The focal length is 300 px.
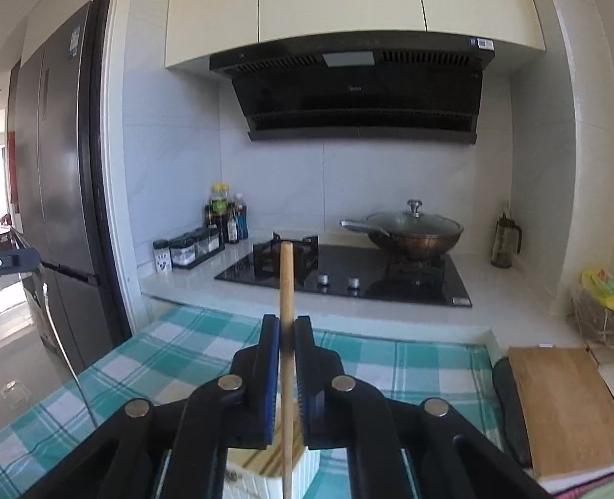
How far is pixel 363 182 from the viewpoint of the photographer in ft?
3.82

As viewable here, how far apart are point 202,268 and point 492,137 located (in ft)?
3.92

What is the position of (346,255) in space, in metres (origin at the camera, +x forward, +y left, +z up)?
(1.094, -0.143, -0.021)

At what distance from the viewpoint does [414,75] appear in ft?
2.66

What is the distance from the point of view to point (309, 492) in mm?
318

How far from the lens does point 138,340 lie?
0.65 meters

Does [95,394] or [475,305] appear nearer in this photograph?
[95,394]

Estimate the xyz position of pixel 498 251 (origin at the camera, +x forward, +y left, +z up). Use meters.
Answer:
(0.968, -0.720, -0.010)

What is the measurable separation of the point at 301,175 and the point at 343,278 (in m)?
0.54

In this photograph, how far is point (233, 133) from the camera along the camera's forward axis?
1254mm

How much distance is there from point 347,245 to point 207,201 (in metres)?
0.62

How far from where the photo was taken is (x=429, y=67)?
77.5cm

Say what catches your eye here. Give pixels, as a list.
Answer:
- wooden chopstick [286, 345]

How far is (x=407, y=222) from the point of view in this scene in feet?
2.74

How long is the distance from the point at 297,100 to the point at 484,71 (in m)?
0.77

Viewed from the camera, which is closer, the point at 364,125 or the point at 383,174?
the point at 364,125

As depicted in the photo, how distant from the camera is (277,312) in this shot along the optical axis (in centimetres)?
74.5

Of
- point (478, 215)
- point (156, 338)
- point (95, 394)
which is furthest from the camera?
point (478, 215)
